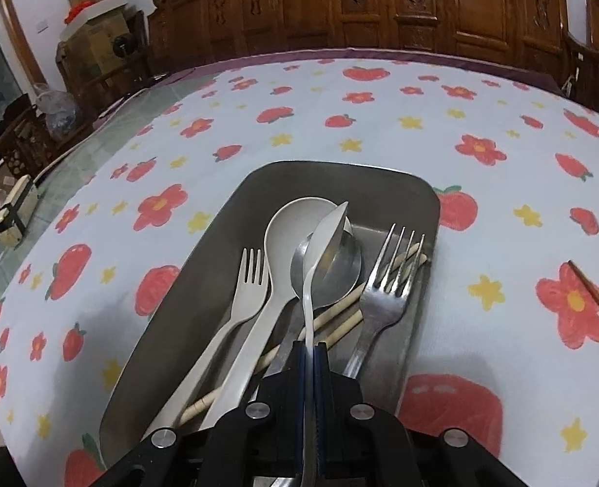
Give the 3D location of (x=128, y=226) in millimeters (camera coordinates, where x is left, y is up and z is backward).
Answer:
(187, 23, -292)

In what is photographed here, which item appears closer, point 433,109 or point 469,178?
point 469,178

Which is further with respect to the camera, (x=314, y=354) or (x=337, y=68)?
(x=337, y=68)

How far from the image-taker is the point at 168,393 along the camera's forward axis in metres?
0.144

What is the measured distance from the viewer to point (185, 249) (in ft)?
0.801

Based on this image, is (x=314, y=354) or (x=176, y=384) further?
(x=176, y=384)

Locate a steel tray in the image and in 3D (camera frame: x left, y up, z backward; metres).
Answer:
(223, 223), at (0.046, 0.013, -0.178)

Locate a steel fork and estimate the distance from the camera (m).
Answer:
(383, 305), 0.163 m

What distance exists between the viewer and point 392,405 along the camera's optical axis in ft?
0.434

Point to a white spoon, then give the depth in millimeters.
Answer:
(296,227), 194 millimeters

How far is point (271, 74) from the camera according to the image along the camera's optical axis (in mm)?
539

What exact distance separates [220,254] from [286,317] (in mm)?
56

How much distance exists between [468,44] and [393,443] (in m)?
1.239

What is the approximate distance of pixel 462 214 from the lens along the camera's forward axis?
21.0cm

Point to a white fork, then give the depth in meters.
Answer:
(247,286), 0.192 meters

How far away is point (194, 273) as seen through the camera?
16.1cm

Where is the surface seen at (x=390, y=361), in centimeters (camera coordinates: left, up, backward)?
(-5.0, -6.4, -15.0)

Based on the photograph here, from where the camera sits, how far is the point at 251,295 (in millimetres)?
189

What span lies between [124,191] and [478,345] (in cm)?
41.6

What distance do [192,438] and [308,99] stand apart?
42.8 centimetres

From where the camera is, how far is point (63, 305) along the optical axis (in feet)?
0.787
